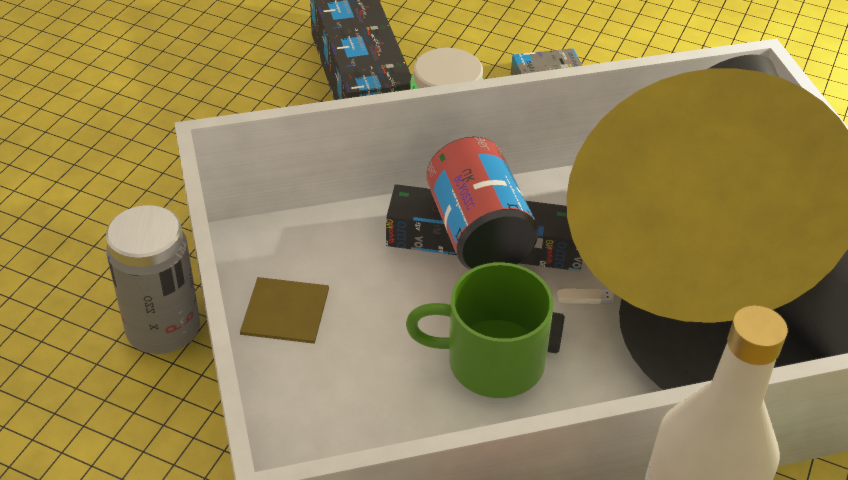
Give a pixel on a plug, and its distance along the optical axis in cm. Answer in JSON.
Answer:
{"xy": [585, 296], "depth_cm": 106.5}

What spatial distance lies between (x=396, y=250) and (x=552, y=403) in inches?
8.80

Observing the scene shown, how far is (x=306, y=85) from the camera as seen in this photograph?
1293 mm

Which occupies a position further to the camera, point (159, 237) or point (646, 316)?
point (646, 316)

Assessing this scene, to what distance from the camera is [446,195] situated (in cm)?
102.5

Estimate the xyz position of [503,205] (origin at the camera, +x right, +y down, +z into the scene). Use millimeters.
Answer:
(67, -29, 987)

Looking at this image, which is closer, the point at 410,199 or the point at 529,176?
the point at 410,199

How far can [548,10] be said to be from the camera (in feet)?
4.624

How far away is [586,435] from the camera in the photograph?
0.844 metres

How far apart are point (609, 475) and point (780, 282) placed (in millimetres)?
213

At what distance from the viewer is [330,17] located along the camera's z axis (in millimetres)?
1271

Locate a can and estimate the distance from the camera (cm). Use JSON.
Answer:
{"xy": [481, 203], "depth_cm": 99.1}

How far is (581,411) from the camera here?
837 mm

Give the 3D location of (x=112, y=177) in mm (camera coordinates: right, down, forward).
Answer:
(-315, -63, 1177)

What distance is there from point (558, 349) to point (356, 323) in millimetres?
181

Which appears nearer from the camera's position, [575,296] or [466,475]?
[466,475]

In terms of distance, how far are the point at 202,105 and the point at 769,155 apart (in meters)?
0.600

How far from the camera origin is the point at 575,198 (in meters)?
1.033

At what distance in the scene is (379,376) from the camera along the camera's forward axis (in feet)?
3.289
